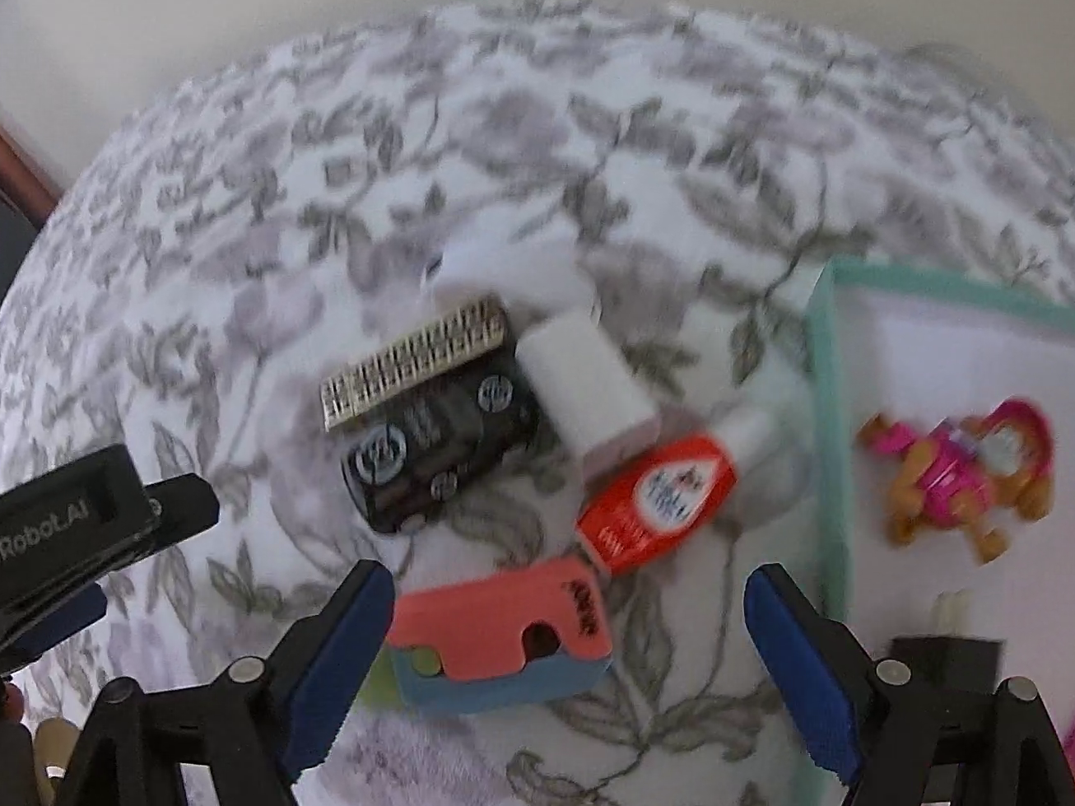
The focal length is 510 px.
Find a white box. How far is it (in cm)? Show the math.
Position in the image: (588, 382)
Opposite edges: (546, 412), (628, 366)
Apparent size = √((628 − 546)² + (412 − 366)²) = 94 px
Physical size ≈ 2.7 cm
Distance from the camera = focal length × physical size ÷ apparent size = 510 × 2.7 ÷ 94 = 14.6 cm
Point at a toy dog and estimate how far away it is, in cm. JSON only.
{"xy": [959, 477], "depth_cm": 12.8}
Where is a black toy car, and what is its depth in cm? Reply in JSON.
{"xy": [440, 448], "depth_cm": 15.8}
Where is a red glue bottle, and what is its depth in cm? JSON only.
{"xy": [658, 497], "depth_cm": 15.1}
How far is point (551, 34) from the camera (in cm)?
27.7
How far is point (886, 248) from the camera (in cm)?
19.1
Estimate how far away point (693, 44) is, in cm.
25.6
